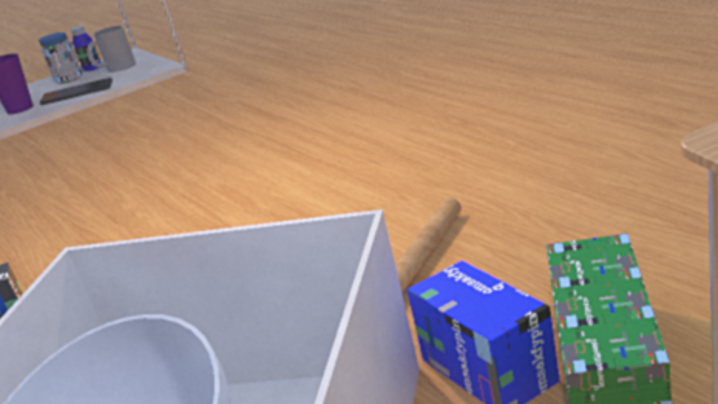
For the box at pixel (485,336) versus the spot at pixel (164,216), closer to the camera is the box at pixel (485,336).
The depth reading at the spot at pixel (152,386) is 627 mm.
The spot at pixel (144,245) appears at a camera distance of 801 mm.
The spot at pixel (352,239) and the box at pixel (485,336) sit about 146 mm from each other.
